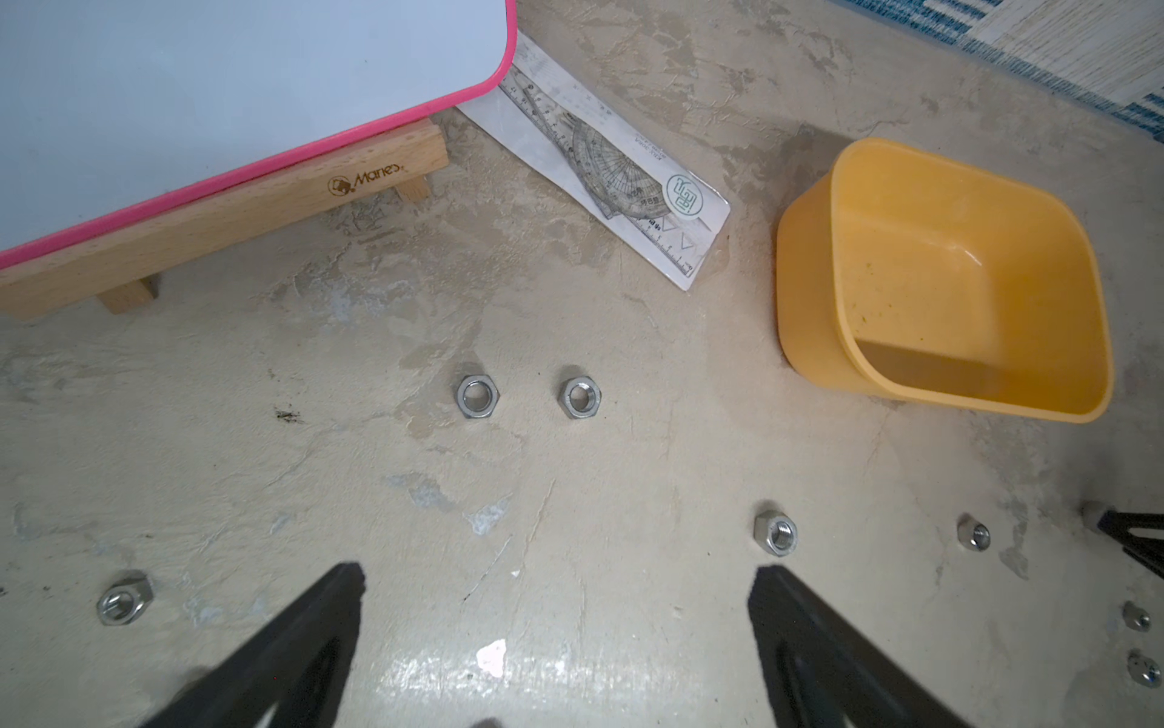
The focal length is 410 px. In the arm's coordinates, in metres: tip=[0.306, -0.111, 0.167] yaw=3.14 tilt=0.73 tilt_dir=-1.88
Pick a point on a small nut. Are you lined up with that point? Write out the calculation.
Small nut: at (584, 385)
Going straight down, the gripper lands at: (497, 504)
Error right in the image: about 0.051 m
Error up in the image: about 0.065 m
Image right, in the arm's axes = (cos(yaw), sin(yaw)) = (cos(3.14), sin(3.14)) = (-1.000, 0.002)
Image up, in the arm's axes = (-sin(yaw), cos(yaw)) = (-0.002, -1.000)
Move = error right * image right + error up * image up = 0.051 * (-1.000, 0.002) + 0.065 * (-0.002, -1.000) = (-0.051, -0.065) m
Goal = tip + move = (0.306, -0.111) + (-0.051, -0.065) = (0.255, -0.176) m
Distance to move = sqrt((-0.051)^2 + (-0.065)^2) = 0.083 m
Lined up (within 0.02 m)? 0.083 >= 0.02, so no
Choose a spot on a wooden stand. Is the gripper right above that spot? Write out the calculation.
Wooden stand: at (107, 266)
Going straight down, the gripper lands at: (497, 504)
Error right in the image: about -0.165 m
Error up in the image: about 0.097 m
Image right, in the arm's axes = (cos(yaw), sin(yaw)) = (cos(3.14), sin(3.14)) = (-1.000, 0.002)
Image up, in the arm's axes = (-sin(yaw), cos(yaw)) = (-0.002, -1.000)
Move = error right * image right + error up * image up = -0.165 * (-1.000, 0.002) + 0.097 * (-0.002, -1.000) = (0.165, -0.097) m
Goal = tip + move = (0.306, -0.111) + (0.165, -0.097) = (0.471, -0.208) m
Distance to move = sqrt(0.165^2 + (-0.097)^2) = 0.191 m
Lined up (within 0.02 m)? 0.191 >= 0.02, so no
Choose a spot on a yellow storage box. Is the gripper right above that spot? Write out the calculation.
Yellow storage box: at (939, 296)
Going straight down, the gripper lands at: (497, 504)
Error right in the image: about 0.368 m
Error up in the image: about 0.147 m
Image right, in the arm's axes = (cos(yaw), sin(yaw)) = (cos(3.14), sin(3.14)) = (-1.000, 0.002)
Image up, in the arm's axes = (-sin(yaw), cos(yaw)) = (-0.002, -1.000)
Move = error right * image right + error up * image up = 0.368 * (-1.000, 0.002) + 0.147 * (-0.002, -1.000) = (-0.368, -0.146) m
Goal = tip + move = (0.306, -0.111) + (-0.368, -0.146) = (-0.062, -0.257) m
Distance to move = sqrt((-0.368)^2 + (-0.146)^2) = 0.396 m
Lined up (within 0.02 m)? 0.396 >= 0.02, so no
